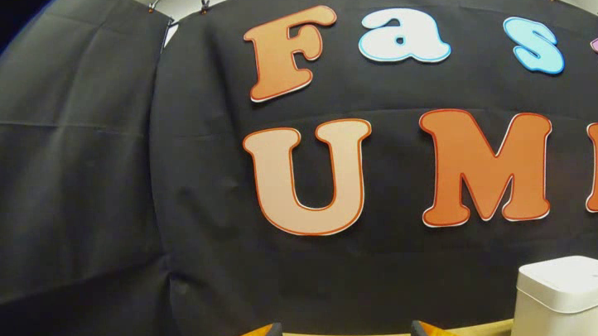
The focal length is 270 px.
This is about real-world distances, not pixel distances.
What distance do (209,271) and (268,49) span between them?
0.70 metres

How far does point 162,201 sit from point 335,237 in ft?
1.55

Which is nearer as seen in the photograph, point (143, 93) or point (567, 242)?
point (567, 242)

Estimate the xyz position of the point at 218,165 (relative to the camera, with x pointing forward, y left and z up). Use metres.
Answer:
(0.702, 0.220, 0.015)

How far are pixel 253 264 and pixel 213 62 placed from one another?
694 millimetres

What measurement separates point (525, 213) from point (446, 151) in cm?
27.3

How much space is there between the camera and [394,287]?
549mm

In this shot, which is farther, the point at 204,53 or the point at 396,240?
the point at 204,53

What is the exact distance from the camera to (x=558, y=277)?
10.07 inches

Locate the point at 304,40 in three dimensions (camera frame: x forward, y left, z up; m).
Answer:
(0.655, 0.001, 0.400)

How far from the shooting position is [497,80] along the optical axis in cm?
49.6

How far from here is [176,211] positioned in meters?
0.65

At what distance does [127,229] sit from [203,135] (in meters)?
0.35

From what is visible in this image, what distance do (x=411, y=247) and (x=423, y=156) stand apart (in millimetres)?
246

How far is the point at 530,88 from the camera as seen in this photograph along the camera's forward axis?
17.73 inches

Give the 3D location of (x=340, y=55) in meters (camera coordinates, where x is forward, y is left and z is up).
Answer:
(0.625, -0.093, 0.336)

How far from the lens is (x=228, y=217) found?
0.68 m

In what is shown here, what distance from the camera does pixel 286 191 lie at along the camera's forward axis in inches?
25.15

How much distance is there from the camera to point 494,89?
50.3 centimetres

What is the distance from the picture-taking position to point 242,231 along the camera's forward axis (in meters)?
0.67
